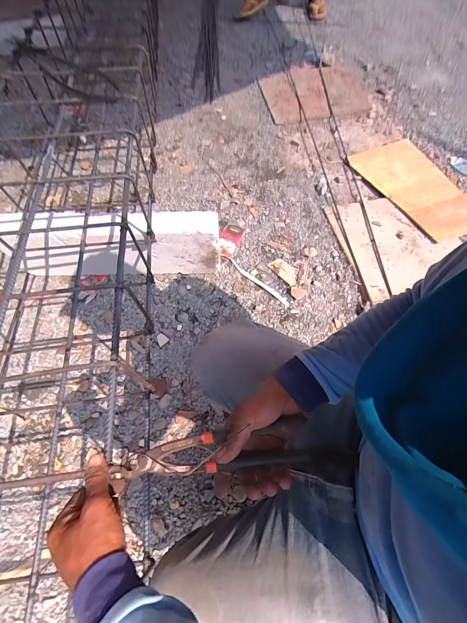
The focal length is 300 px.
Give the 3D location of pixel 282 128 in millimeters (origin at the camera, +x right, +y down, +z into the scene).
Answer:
(210, -780, 1269)

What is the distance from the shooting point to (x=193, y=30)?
1.668 metres

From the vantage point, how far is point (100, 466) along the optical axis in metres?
0.337

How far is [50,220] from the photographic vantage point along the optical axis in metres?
0.767

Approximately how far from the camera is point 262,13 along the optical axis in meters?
1.766

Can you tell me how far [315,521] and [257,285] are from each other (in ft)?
2.087

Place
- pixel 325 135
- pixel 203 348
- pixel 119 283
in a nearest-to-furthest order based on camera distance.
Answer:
pixel 119 283, pixel 203 348, pixel 325 135

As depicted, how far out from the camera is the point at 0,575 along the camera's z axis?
608mm

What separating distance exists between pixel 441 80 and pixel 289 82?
0.888 metres

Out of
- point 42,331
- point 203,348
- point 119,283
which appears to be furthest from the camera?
point 42,331

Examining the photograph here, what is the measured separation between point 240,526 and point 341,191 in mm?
1084

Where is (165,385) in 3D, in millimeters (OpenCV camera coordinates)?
(-178, 196, 783)

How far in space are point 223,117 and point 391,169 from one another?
2.383 feet

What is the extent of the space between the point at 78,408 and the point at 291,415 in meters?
0.621

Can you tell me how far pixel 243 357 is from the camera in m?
0.516

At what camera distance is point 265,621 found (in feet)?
1.180

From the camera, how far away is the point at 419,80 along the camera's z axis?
5.210 ft

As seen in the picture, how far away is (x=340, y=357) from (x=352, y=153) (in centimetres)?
116.0

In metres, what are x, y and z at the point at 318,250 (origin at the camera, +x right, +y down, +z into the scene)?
(0.277, -0.197, 0.972)

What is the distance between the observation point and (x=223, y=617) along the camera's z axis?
373 millimetres

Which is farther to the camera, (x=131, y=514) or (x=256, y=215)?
(x=256, y=215)

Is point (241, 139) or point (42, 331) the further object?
point (241, 139)
